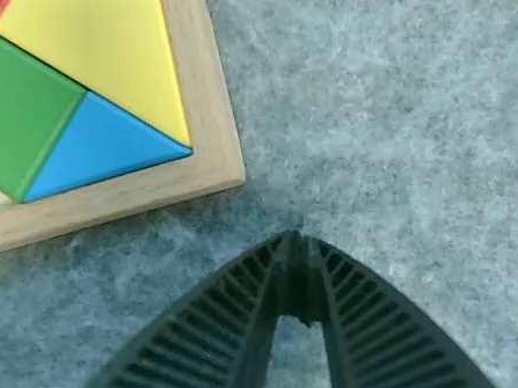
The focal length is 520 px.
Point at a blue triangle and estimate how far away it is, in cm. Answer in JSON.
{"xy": [103, 143], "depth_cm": 13.6}
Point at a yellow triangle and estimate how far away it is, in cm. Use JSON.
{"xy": [85, 12], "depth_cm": 14.1}
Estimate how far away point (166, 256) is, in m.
0.14
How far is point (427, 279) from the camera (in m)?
0.13
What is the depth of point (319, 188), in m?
0.14
